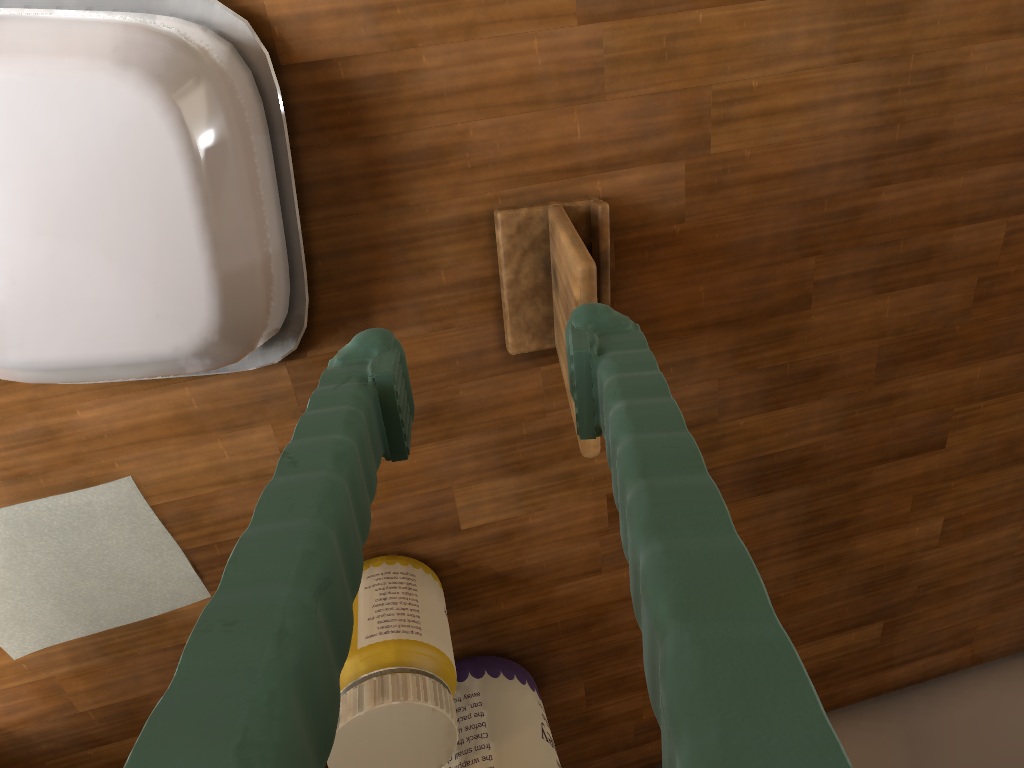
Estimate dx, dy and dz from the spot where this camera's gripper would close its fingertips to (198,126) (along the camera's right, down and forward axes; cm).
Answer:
(-13.6, -11.4, 4.8)

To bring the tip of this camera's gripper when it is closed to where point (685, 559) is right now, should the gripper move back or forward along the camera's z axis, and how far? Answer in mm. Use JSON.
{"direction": "back", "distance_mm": 136}

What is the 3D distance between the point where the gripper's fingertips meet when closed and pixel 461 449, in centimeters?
24.3

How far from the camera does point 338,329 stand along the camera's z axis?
41.0 centimetres

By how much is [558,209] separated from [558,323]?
2.74 inches

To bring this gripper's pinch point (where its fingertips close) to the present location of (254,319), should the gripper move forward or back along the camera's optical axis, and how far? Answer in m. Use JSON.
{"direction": "forward", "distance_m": 0.099}

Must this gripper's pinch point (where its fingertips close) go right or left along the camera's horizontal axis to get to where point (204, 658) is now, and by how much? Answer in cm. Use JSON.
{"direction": "left", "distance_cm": 3.6}

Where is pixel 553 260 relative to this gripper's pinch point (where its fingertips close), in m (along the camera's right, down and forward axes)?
(0.035, -0.072, 0.148)

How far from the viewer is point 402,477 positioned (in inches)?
18.38

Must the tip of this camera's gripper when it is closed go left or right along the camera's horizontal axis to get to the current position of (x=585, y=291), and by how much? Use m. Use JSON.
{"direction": "right", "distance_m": 0.041}

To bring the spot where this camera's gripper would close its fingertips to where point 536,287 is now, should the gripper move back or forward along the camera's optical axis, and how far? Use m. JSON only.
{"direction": "forward", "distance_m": 0.179}

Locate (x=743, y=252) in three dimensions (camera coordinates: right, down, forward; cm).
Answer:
(17.1, -9.7, 45.1)

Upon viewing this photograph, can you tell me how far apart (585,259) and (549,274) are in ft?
0.493

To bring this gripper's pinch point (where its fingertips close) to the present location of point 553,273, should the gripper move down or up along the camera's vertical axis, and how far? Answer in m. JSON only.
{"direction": "up", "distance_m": 0.066}

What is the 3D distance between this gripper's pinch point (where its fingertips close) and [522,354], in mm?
214

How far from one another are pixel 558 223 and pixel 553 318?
0.311 ft

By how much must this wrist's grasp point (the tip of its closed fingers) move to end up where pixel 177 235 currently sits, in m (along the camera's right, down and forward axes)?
(-0.151, -0.066, 0.058)

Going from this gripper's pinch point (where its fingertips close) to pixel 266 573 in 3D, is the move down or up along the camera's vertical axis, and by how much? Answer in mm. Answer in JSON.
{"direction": "down", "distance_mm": 38}

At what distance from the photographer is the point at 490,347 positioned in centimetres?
43.9

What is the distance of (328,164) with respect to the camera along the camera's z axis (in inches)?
14.47
